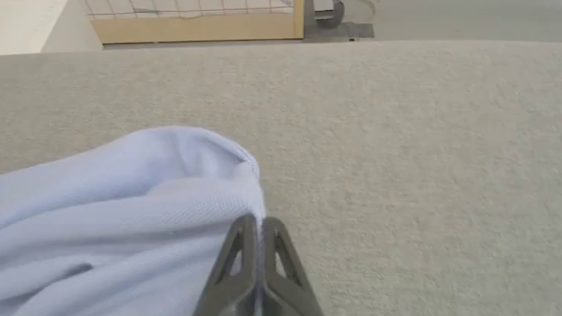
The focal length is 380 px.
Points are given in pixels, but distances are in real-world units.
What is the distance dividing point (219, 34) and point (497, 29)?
608 mm

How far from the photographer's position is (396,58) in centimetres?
30.6

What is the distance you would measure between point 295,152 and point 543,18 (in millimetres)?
929

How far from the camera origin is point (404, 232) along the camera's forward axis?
0.693 feet

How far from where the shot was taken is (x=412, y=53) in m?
0.31

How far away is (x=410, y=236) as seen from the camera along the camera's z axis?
0.21 metres

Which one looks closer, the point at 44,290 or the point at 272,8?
the point at 44,290

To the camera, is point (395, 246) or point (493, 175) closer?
point (395, 246)

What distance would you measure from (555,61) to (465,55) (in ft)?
0.22

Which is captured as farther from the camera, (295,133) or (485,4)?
(485,4)

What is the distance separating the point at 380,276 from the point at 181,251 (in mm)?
111

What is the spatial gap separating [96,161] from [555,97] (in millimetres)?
301

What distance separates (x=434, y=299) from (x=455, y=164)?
0.289 feet

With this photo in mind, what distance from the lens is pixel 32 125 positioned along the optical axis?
0.865 feet

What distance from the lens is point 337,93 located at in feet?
0.91

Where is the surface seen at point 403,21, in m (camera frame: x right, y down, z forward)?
(0.277, -0.308, 0.917)

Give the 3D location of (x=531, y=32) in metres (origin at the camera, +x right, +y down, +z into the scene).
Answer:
(0.539, -0.269, 0.881)

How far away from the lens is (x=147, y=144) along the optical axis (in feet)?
0.58

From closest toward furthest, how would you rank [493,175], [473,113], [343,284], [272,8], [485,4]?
[343,284], [493,175], [473,113], [272,8], [485,4]

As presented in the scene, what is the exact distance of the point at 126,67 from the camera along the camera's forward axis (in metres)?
0.31

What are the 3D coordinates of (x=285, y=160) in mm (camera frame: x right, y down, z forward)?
(3, 2, 239)

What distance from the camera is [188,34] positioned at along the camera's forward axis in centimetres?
86.5

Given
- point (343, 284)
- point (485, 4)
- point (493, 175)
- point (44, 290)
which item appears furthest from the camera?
point (485, 4)
